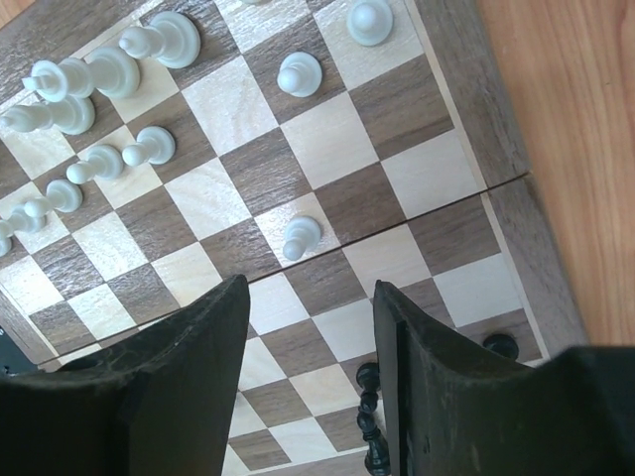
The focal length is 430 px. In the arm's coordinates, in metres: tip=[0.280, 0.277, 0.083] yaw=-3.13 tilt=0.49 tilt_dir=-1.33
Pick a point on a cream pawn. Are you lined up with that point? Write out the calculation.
Cream pawn: pixel (302, 237)
Spot straight below the gripper: (325, 239)
Error right in the picture ≈ -0.010 m
Error up in the picture ≈ 0.001 m
Picture right, in the arm's axes = (cos(yaw), sin(yaw)) = (cos(-3.13), sin(-3.13)) = (-1.000, -0.012)
Picture up, in the arm's axes = (-sin(yaw), cos(yaw)) = (0.012, -1.000)
Move = error right × picture right + error up × picture up = -0.010 × (-1.000, -0.012) + 0.001 × (0.012, -1.000) = (0.010, -0.001) m
Goal = tip + move = (0.280, 0.277) + (0.010, -0.001) = (0.290, 0.276) m
Distance to move = √(0.010² + (-0.001)²) = 0.010 m
Lined up (within 0.02 m)? 0.010 < 0.02, so yes
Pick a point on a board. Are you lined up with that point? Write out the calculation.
Board: pixel (465, 89)
Spot straight below the gripper: (325, 239)
Error right in the picture ≈ 0.053 m
Error up in the picture ≈ 0.063 m
Picture right, in the arm's axes = (cos(yaw), sin(yaw)) = (cos(-3.13), sin(-3.13)) = (-1.000, -0.012)
Picture up, in the arm's axes = (-sin(yaw), cos(yaw)) = (0.012, -1.000)
Move = error right × picture right + error up × picture up = 0.053 × (-1.000, -0.012) + 0.063 × (0.012, -1.000) = (-0.052, -0.064) m
Goal = tip + move = (0.280, 0.277) + (-0.052, -0.064) = (0.228, 0.213) m
Distance to move = √((-0.052)² + (-0.064)²) = 0.082 m
Lined up (within 0.02 m)? 0.082 ≥ 0.02, so no
